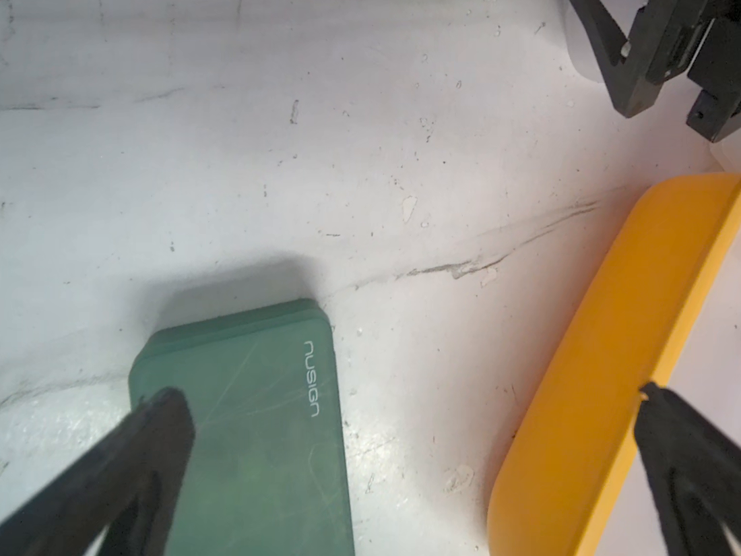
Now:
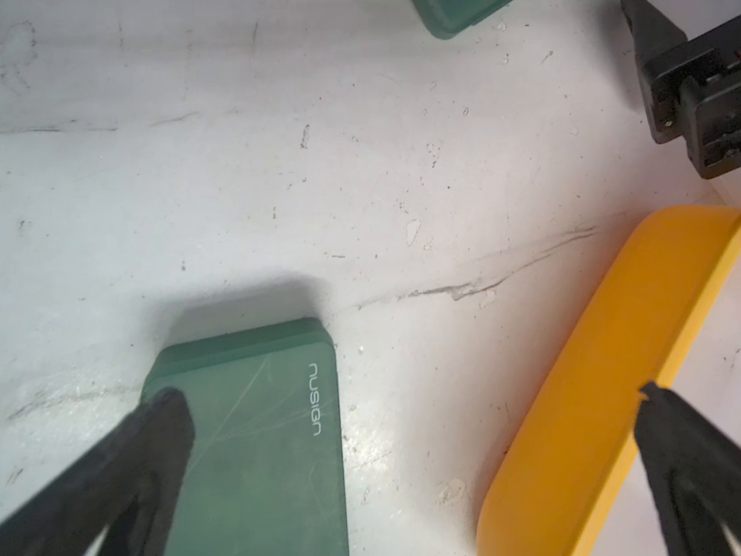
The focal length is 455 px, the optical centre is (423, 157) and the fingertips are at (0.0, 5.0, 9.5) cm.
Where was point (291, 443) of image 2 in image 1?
[288, 425]
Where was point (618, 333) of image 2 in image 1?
[622, 308]
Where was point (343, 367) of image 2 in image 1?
[341, 350]
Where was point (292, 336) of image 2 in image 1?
[285, 315]
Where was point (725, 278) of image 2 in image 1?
[729, 245]
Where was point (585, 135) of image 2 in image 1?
[582, 107]
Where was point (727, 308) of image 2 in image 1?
[735, 274]
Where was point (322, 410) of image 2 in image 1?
[319, 389]
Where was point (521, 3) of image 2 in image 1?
out of view
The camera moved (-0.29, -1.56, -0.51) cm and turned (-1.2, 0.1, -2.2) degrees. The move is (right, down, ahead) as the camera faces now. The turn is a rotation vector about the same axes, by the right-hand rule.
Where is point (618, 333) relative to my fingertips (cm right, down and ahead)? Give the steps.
Match in image 1: (622, 308)
Lens distortion: small
Without the rotation = (622, 308) rotated by (1.2, -0.1, 2.2) degrees = (614, 305)
Disparity in y = 305 - 333 = -28 px
Pixels from centre = 305 - 157 = 148 px
Depth = (focal length · move down - pixels from centre · move ahead) / disparity = (455 · (-1.56) - 148 · (-0.51)) / (-28) = (-709.8 - (-75.48)) / (-28) = -634.32 / (-28) = 22.7 cm
Right of the camera ≈ 9.7 cm
Down from the camera ≈ 8.2 cm
From the fingertips = (right, down, depth) - fingertips = (9.7, 8.2, 22.7) - (0.0, 5.0, 9.5) = (9.7, 3.2, 13.2) cm
Would closing now pinch that exact spot? no
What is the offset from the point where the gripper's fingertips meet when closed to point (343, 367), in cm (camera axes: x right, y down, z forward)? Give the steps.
Match in image 1: (341, 350)
Lens distortion: small
Without the rotation = (341, 350) rotated by (1.2, -0.1, 2.2) degrees = (334, 336)
Disparity in y = 336 - 367 = -31 px
Pixels from centre = 336 - 157 = 179 px
Depth = (focal length · move down - pixels from centre · move ahead) / disparity = (455 · (-1.56) - 179 · (-0.51)) / (-31) = (-709.8 - (-91.29)) / (-31) = -618.51 / (-31) = 20.0 cm
Right of the camera ≈ -3.5 cm
Down from the camera ≈ 8.7 cm
From the fingertips = (right, down, depth) - fingertips = (-3.5, 8.7, 20.0) - (0.0, 5.0, 9.5) = (-3.5, 3.7, 10.5) cm
Would closing now pinch that exact spot? no
